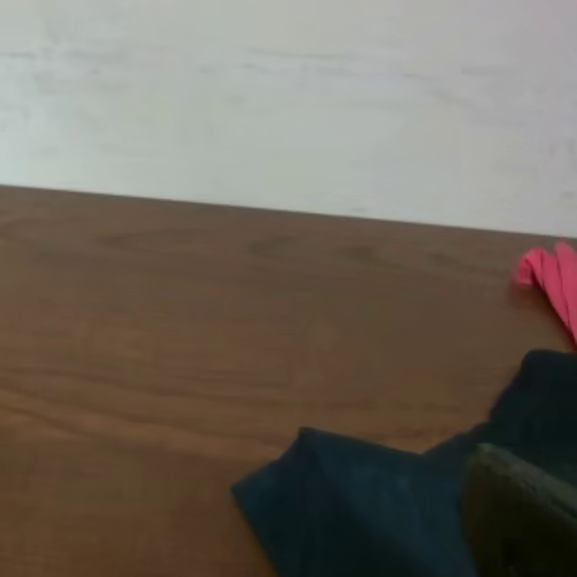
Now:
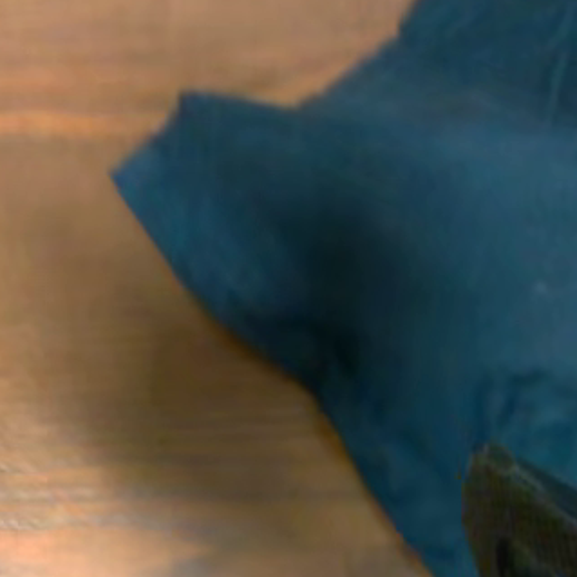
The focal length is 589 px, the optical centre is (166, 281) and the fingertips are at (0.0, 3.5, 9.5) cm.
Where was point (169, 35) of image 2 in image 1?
[292, 392]
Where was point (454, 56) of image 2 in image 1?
[541, 441]
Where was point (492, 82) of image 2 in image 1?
out of view
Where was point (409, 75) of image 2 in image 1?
[503, 447]
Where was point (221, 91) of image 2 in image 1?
[338, 433]
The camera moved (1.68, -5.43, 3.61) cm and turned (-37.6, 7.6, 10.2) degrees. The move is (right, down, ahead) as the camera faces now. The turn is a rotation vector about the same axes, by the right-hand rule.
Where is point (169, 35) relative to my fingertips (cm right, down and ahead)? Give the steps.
Match in image 1: (292, 392)
Lens distortion: small
Corrected for the turn = (292, 392) rotated by (37.6, -7.6, -10.2) degrees = (200, -35)
Disparity in y = -35 - 35 = -70 px
Pixels from centre = -35 - 281 = -316 px
Depth = (focal length × move down - pixels from centre × move ahead) / disparity = (589 × (-5.43) - (-316) × 3.61) / (-70) = (-3198.27 - (-1140.76)) / (-70) = -2057.51 / (-70) = 29.4 cm
Right of the camera = (x - centre x) × depth / focal length = (169 - 166) × 29.4 / 589 = 0.1 cm
Down from the camera = (y - centre y) × depth / focal length = (35 - 281) × 29.4 / 589 = -12.3 cm
From the fingertips = (right, down, depth) - fingertips = (0.1, -12.3, 29.4) - (0.0, 3.5, 9.5) = (0.1, -15.8, 19.9) cm
Between the fingers? no
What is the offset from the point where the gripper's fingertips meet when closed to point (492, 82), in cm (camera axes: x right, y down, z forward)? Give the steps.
Match in image 1: out of view, so can't triangulate
Estimated depth ≈ 26.3 cm
Right of the camera ≈ 14.7 cm
Down from the camera ≈ -9.0 cm
From the fingertips = (right, down, depth) - fingertips = (14.7, -9.0, 26.3) - (0.0, 3.5, 9.5) = (14.7, -12.5, 16.8) cm
Between the fingers? no
